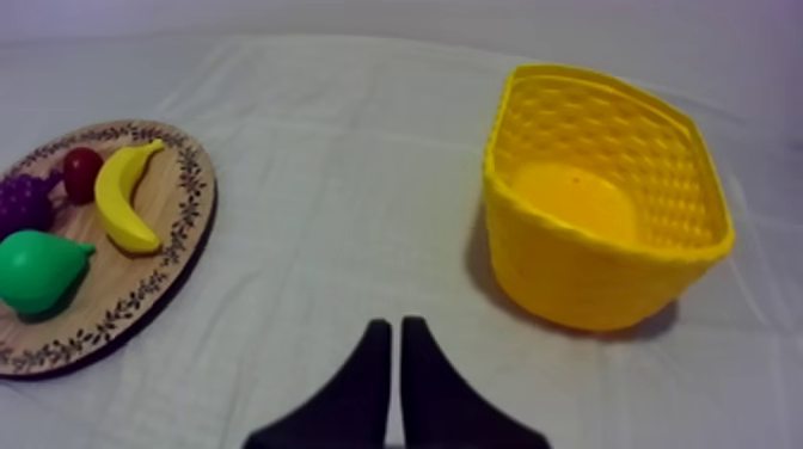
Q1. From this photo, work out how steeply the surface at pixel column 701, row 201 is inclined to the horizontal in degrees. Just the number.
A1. 83

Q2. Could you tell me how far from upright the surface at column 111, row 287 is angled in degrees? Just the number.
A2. 81

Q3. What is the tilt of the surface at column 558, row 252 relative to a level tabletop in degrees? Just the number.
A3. 82

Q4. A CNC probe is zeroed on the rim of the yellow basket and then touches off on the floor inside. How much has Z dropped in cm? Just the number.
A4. 10.6

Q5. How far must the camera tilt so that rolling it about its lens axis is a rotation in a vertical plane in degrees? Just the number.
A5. 47

